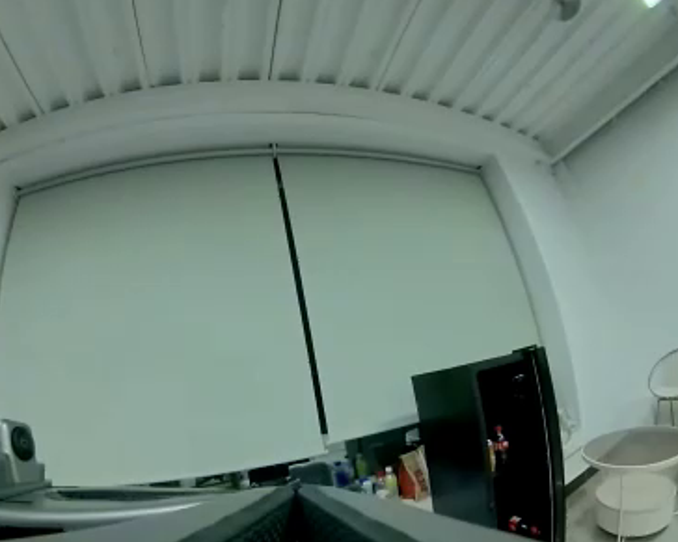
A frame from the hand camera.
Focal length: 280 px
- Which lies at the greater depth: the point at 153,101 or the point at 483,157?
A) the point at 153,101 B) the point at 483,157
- B
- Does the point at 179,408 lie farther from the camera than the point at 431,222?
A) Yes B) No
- B
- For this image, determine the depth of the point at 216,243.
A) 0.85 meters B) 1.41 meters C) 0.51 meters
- B
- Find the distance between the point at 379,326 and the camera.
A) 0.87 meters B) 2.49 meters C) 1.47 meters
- C
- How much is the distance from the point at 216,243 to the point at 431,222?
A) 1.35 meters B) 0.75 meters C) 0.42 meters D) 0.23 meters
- A
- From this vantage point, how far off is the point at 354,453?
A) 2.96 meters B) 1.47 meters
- B
